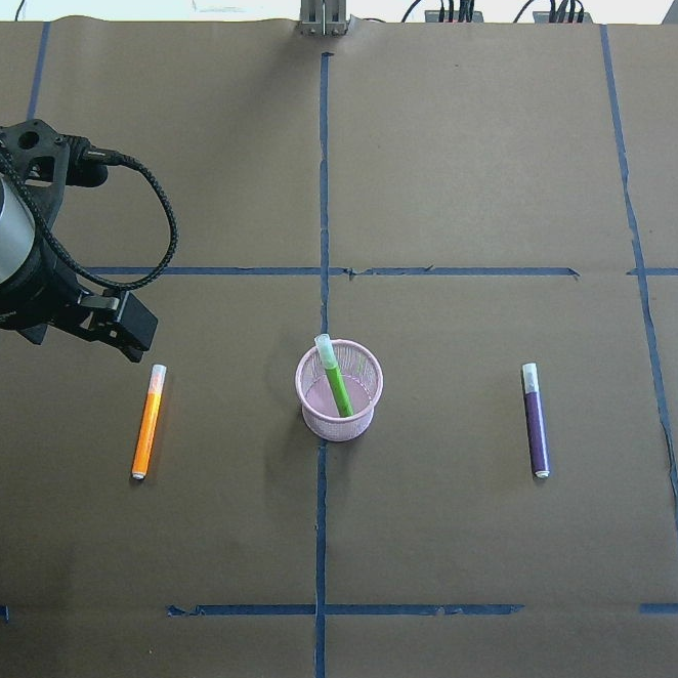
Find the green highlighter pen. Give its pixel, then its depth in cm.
(324, 345), 75.4 cm
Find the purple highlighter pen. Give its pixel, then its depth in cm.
(537, 427), 81.6 cm
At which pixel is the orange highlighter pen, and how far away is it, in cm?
(157, 379), 84.1 cm
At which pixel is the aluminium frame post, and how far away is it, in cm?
(323, 11), 99.2 cm
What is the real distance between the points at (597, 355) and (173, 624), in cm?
57.0
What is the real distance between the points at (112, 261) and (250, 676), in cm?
51.6
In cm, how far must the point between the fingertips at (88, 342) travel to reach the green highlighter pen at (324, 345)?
24.2
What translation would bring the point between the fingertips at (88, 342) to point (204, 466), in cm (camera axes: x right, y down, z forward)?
6.4, 13.7, 19.2
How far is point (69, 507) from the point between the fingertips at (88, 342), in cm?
26.1
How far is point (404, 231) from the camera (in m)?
0.925
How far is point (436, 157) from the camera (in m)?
0.962
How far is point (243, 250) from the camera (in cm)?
90.5
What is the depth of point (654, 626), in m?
0.756
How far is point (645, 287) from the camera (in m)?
0.895
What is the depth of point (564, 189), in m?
0.941
